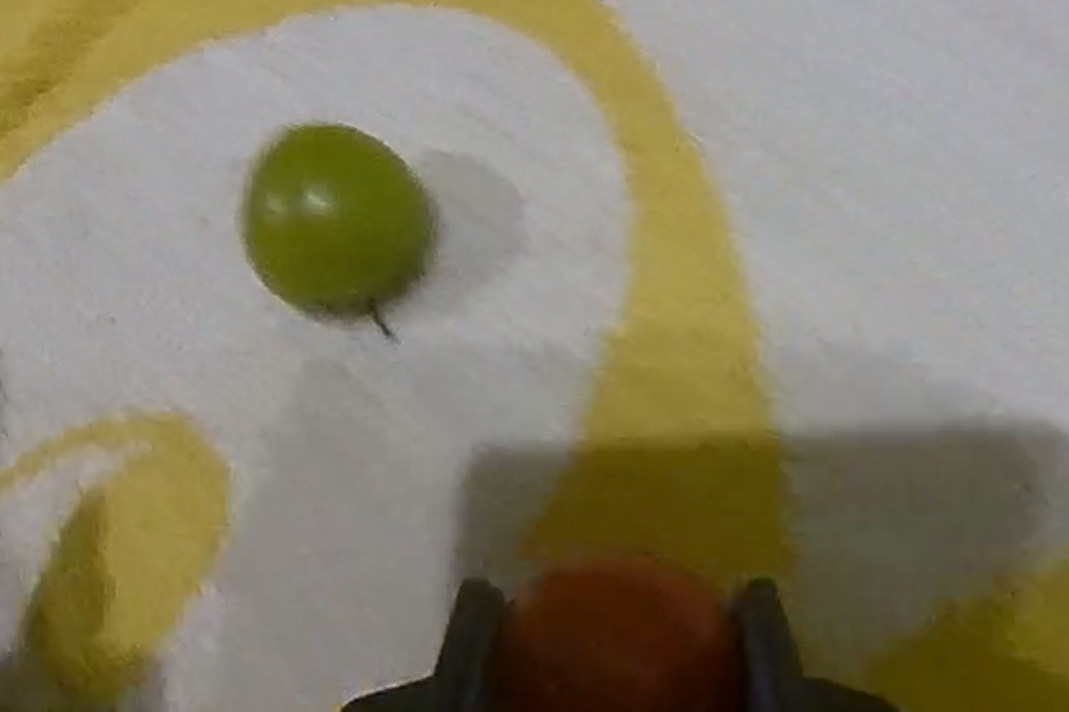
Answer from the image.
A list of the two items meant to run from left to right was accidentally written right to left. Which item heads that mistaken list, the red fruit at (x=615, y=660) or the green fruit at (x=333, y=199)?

the red fruit

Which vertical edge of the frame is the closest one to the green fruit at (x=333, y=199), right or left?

left

